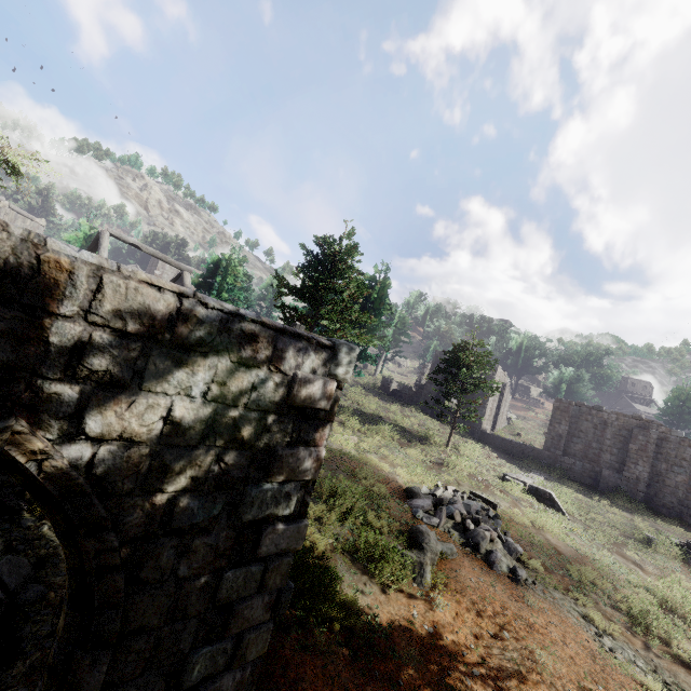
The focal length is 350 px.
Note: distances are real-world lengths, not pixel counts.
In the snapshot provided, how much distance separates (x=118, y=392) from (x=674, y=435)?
105 feet

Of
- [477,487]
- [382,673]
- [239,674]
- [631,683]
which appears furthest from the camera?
[477,487]

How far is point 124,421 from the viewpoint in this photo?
269 cm

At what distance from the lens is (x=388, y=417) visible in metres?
26.2

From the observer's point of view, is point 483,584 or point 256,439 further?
point 483,584

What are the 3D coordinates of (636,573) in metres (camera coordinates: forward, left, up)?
(14.21, -11.97, -9.39)

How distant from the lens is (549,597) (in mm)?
9805

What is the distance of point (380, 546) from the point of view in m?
8.18

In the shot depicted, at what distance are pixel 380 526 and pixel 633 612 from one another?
8.30m

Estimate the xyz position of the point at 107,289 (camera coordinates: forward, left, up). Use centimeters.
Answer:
(248, 171, 40)

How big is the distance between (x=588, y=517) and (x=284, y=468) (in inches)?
876

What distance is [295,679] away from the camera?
4926mm

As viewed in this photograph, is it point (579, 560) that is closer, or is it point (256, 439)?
point (256, 439)

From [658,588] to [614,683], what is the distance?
8.38 metres

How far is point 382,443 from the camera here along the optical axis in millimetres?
18625

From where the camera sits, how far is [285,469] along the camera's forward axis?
384 centimetres

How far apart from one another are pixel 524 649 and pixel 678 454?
24279 mm

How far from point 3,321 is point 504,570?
12.6 metres

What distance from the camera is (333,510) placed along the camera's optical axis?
32.0 feet

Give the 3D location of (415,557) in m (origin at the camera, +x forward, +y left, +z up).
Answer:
(8.27, -1.67, -5.08)

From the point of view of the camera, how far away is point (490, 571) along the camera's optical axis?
31.9 feet

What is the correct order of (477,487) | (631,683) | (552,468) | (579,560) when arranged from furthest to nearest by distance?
1. (552,468)
2. (477,487)
3. (579,560)
4. (631,683)

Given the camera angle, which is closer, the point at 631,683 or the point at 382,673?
the point at 382,673
